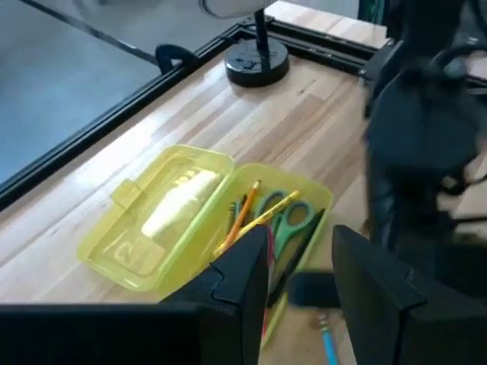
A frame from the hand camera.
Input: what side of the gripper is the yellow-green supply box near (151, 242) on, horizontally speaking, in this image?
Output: left
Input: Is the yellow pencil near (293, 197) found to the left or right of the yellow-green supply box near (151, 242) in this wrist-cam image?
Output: right
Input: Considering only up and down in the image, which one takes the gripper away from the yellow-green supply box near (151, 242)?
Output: up
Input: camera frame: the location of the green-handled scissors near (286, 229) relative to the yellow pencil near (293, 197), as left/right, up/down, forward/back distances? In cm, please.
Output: left 1, down 4, back 3
